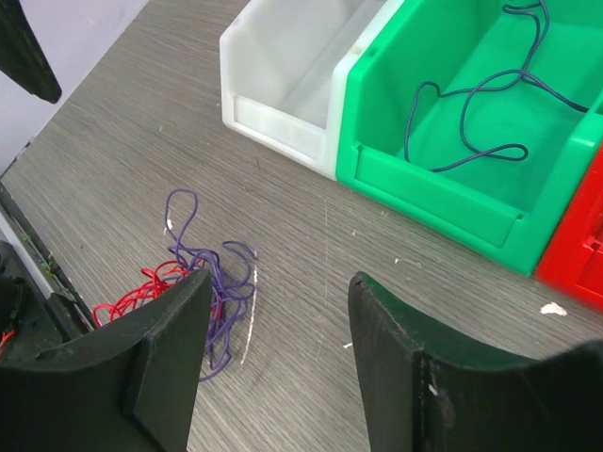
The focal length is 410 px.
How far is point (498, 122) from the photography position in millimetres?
257

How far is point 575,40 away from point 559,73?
0.026 m

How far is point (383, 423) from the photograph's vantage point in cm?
9.6

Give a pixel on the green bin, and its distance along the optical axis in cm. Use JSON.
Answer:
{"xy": [456, 193], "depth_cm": 20.5}

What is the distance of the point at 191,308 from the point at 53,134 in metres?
0.512

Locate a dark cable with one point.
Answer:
(463, 122)

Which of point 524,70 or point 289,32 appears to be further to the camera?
point 289,32

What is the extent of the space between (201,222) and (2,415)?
11.55 inches

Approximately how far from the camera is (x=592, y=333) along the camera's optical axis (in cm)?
19.5

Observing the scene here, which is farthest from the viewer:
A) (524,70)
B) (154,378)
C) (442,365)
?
(524,70)

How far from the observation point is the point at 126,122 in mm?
447

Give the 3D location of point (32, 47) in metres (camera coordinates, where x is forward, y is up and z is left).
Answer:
(0.183, 0.083, 0.125)

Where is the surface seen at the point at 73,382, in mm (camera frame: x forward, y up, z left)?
(52, -21, 30)

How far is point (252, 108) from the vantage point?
11.70 inches

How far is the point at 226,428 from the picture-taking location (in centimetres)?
24.8

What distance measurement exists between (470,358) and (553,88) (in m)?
0.244

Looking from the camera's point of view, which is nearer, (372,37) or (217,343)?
(372,37)

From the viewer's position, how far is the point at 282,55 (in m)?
0.324

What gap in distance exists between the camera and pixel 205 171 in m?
0.356

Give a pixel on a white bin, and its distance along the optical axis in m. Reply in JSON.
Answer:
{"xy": [286, 122], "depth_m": 0.274}
